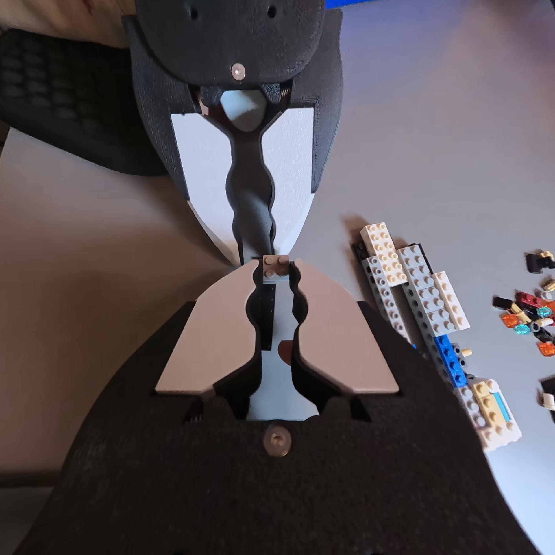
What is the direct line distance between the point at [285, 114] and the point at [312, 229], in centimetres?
Around 9 centimetres

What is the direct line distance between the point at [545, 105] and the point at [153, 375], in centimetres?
Around 41 centimetres

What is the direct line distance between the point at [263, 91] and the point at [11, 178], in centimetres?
Around 21 centimetres

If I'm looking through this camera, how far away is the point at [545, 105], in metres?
Around 0.24 metres

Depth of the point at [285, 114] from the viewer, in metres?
Around 0.11 metres

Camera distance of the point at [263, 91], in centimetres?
Around 11 centimetres

